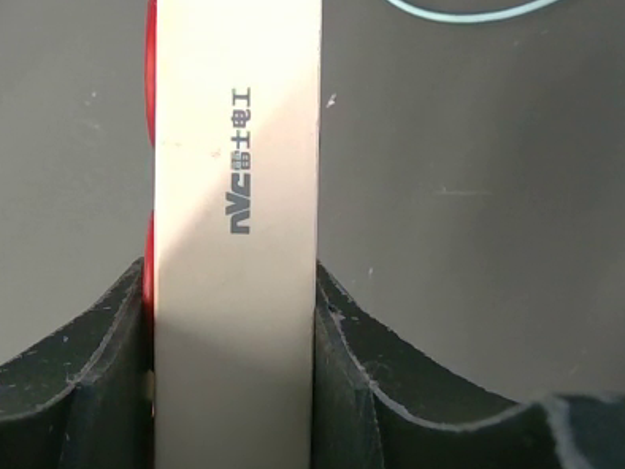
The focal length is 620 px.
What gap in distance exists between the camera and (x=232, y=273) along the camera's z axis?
107 mm

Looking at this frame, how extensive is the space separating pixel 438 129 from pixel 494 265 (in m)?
0.058

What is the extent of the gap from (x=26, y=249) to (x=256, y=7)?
30.9 cm

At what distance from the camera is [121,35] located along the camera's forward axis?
1.135 feet

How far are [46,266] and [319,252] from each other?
0.575ft

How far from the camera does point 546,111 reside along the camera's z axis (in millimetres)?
237

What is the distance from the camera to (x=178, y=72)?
10.2cm

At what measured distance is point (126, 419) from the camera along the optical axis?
0.315ft

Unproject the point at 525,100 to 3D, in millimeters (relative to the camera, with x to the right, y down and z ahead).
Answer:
(80, -51, 241)

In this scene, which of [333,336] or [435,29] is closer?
[333,336]

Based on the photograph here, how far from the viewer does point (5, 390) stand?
0.237ft

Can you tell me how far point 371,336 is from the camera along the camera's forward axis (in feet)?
0.325

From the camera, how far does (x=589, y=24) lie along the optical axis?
23.4 centimetres

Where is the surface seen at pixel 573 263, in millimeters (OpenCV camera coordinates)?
(90, 10, 227)

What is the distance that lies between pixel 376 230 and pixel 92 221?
16.7 centimetres

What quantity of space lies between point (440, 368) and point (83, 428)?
0.157 feet

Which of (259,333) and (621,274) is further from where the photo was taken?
(621,274)

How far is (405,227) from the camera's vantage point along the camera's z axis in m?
0.256

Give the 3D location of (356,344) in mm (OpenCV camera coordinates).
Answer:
(6, 16, 95)

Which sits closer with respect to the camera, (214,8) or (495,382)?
(214,8)

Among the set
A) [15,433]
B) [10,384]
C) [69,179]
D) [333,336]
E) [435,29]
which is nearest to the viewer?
[15,433]

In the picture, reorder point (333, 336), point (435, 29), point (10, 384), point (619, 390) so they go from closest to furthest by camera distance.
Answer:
point (10, 384) → point (333, 336) → point (619, 390) → point (435, 29)

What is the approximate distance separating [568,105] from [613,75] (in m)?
0.017
